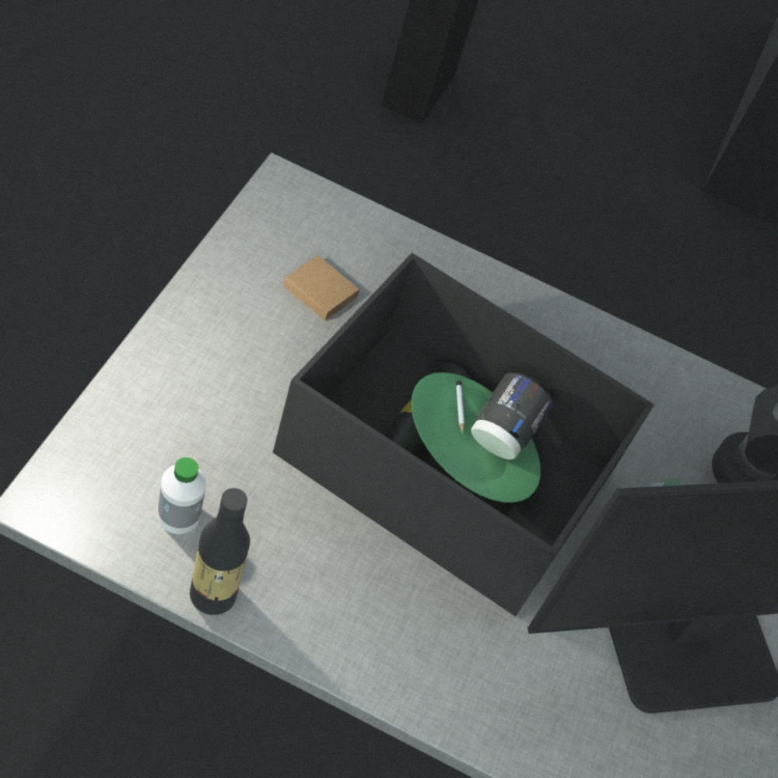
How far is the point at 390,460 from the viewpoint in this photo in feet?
5.680

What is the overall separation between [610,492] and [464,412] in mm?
245

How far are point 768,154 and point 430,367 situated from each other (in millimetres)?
1716

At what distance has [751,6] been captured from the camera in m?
4.093

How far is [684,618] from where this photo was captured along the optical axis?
172.6 cm

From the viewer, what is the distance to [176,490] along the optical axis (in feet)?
5.574

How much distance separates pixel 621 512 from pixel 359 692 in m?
0.446

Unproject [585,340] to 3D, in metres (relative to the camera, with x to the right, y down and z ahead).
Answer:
(0.308, -0.076, 2.120)

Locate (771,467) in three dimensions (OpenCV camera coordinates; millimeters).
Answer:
(545, 113, 1929)

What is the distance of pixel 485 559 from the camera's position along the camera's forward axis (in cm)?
175.4

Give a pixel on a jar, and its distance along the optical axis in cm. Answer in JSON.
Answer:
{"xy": [512, 415], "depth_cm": 183.7}

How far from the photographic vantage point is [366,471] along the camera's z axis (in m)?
1.777

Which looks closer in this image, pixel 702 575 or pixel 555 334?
pixel 702 575

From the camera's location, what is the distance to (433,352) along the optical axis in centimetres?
201.6

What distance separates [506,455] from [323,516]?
0.267 meters

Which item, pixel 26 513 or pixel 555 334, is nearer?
pixel 26 513

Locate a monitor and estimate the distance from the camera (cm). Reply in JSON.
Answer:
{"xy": [685, 582], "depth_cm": 163.2}

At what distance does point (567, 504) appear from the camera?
1.922 m

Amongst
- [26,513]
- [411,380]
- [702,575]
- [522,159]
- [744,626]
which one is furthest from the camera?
[522,159]
